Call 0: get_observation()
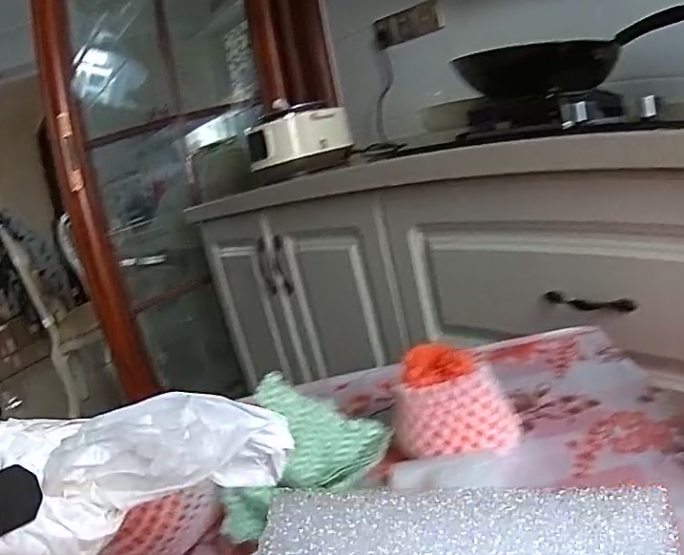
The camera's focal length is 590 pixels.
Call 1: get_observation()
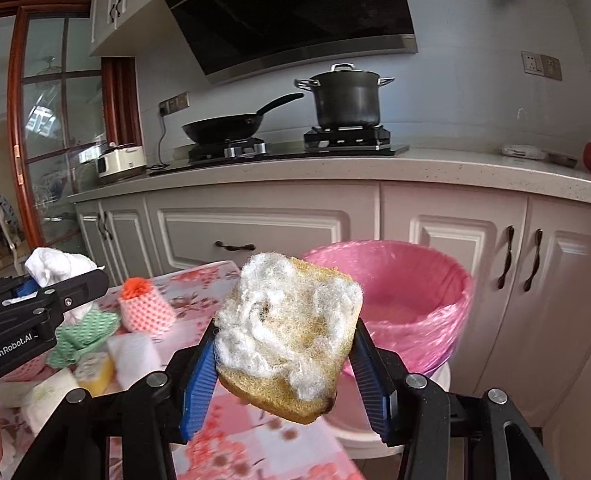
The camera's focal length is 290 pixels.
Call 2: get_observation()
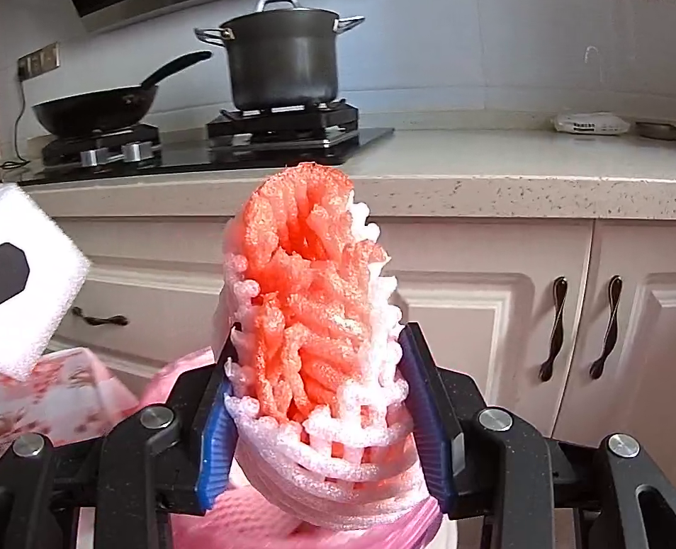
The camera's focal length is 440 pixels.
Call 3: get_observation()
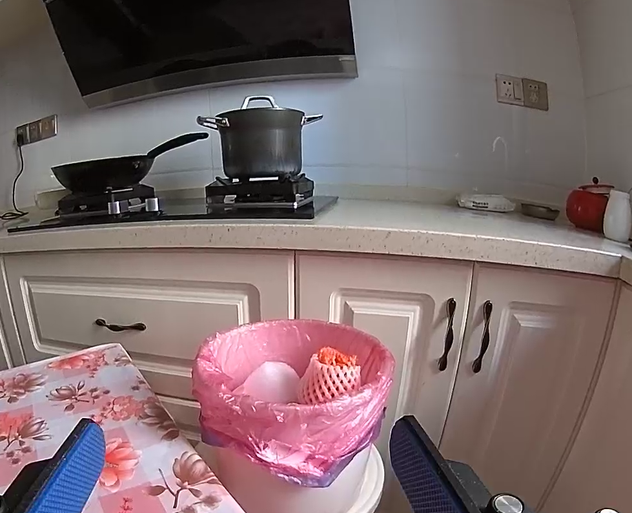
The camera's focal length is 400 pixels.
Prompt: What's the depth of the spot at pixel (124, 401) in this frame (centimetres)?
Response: The spot at pixel (124, 401) sits about 47 cm away.

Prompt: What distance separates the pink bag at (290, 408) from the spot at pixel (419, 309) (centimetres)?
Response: Estimated: 36 cm.

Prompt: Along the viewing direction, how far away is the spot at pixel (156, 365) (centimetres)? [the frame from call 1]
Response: Its depth is about 28 cm.

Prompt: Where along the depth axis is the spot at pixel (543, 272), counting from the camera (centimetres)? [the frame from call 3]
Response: Roughly 60 cm.

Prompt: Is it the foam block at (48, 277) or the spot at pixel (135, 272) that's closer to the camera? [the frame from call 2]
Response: The foam block at (48, 277) is nearer the lens.

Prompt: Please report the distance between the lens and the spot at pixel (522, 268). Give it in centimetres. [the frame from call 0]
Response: About 77 cm from the camera.

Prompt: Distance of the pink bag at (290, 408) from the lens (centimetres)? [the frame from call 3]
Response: It's about 36 cm away.

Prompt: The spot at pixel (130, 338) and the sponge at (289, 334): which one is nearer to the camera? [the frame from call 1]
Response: The sponge at (289, 334), by the look of it.

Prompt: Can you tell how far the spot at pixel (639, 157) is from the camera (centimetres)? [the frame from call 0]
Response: 56 cm or so.

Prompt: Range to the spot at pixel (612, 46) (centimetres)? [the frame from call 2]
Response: Approximately 74 cm.

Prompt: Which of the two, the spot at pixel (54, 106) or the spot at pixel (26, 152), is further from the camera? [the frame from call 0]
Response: Looks like the spot at pixel (26, 152).

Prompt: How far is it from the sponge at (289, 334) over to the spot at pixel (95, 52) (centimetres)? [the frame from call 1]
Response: About 192 cm apart.

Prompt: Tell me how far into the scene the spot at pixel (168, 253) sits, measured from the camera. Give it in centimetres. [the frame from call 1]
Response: It's 90 cm away.

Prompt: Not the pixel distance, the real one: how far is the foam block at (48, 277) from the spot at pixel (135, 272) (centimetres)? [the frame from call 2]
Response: Looks like 45 cm.

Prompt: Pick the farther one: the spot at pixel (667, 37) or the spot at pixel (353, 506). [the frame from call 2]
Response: The spot at pixel (667, 37) sits farther back.

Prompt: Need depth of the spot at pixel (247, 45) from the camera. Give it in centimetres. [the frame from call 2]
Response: Looks like 61 cm.

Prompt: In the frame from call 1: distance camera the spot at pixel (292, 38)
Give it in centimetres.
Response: About 88 cm.

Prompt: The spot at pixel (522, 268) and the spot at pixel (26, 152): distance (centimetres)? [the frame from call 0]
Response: Roughly 599 cm.

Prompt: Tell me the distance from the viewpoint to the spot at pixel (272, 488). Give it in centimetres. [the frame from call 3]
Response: Estimated at 38 cm.

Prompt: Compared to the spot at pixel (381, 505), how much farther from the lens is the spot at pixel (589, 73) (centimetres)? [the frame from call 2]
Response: Depth difference is 68 cm.

